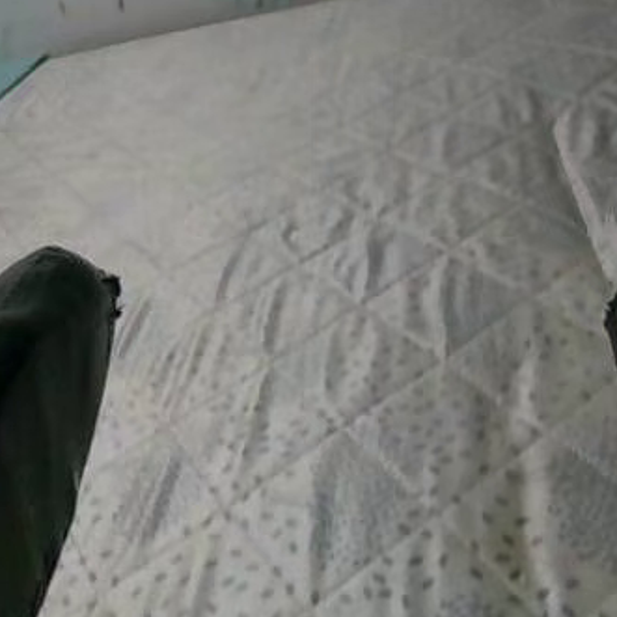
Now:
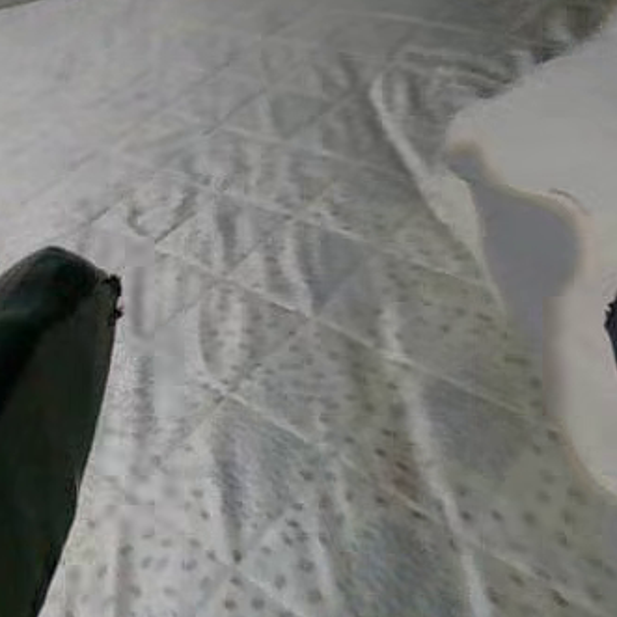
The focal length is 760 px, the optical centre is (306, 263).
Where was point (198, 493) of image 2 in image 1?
[291, 522]
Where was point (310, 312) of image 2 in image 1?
[442, 354]
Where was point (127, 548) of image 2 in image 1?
[213, 563]
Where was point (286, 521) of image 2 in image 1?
[371, 572]
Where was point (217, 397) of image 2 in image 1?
[329, 428]
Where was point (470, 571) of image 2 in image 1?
out of view
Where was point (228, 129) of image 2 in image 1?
[397, 154]
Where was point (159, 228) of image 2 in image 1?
[310, 246]
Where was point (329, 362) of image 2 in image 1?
[450, 411]
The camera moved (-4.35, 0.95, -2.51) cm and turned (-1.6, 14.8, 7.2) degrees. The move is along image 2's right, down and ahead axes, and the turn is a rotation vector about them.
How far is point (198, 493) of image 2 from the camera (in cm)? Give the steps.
Same point in image 1: (291, 522)
Lens distortion: small
Corrected for the turn = (291, 522) rotated by (1.6, -14.8, -7.2) degrees = (124, 519)
Disparity in x = 124 − 198 = -74 px
Pixels from centre = 124 − 306 = -182 px
Depth = (focal length × move right − pixels from centre × move ahead) / disparity = (760 × (-4.35) − (-182) × (-2.51)) / (-74) = (-3306 − 456.82) / (-74) = -3762.82 / (-74) = 50.8 cm
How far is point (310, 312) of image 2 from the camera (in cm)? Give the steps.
Same point in image 1: (442, 354)
Lens distortion: small
Corrected for the turn = (442, 354) rotated by (1.6, -14.8, -7.2) degrees = (253, 326)
Disparity in x = 253 − 310 = -57 px
Pixels from centre = 253 − 306 = -53 px
Depth = (focal length × move right − pixels from centre × move ahead) / disparity = (760 × (-4.35) − (-53) × (-2.51)) / (-57) = (-3306 − 133.03) / (-57) = -3439.03 / (-57) = 60.3 cm
